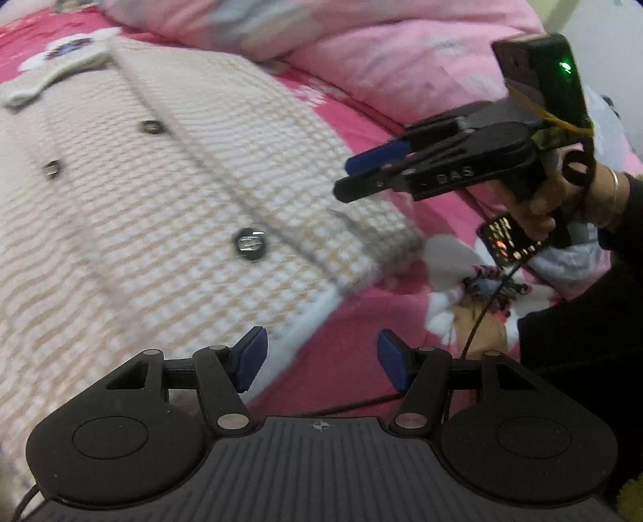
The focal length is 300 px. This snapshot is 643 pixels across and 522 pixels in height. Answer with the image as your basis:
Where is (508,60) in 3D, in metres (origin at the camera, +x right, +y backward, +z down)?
(0.120, -0.132, -0.131)

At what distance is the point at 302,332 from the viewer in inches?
8.02

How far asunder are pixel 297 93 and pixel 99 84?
0.287 meters

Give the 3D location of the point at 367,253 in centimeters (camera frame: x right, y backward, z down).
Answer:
(3.6, -24.2, -0.8)

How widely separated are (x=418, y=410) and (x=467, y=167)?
128 millimetres

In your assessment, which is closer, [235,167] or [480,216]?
[235,167]

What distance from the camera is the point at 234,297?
0.633 ft

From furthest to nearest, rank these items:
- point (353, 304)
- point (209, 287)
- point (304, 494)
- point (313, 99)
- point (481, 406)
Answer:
1. point (313, 99)
2. point (353, 304)
3. point (209, 287)
4. point (481, 406)
5. point (304, 494)

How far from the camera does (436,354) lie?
97 millimetres

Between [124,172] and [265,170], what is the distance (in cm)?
12.8

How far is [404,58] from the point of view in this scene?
30.7cm

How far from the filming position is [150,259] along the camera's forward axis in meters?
0.181

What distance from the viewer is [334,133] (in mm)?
310

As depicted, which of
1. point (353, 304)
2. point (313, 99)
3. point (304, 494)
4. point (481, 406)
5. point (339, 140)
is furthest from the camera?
point (313, 99)

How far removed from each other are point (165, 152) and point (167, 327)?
0.166 meters

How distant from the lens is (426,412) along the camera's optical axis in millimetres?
64

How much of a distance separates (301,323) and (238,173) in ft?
0.451

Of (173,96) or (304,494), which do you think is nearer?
(304,494)

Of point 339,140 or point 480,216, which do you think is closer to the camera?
point 339,140

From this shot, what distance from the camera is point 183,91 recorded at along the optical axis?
28.4 cm

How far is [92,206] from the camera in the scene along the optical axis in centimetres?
18.2

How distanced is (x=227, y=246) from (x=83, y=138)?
0.208 meters

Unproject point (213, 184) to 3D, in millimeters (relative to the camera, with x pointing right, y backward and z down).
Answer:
(-91, -234, -66)
